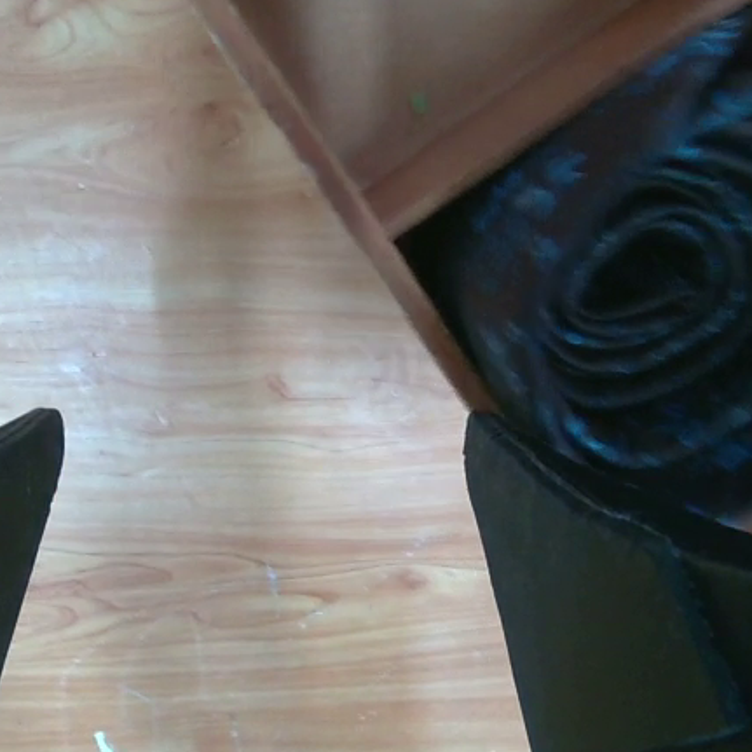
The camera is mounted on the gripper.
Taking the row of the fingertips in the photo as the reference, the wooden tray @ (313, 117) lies above it.
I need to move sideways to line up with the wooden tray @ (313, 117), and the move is 12 millimetres to the right.
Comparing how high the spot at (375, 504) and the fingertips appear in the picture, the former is lower.
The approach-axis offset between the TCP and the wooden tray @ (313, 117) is 72 millimetres.
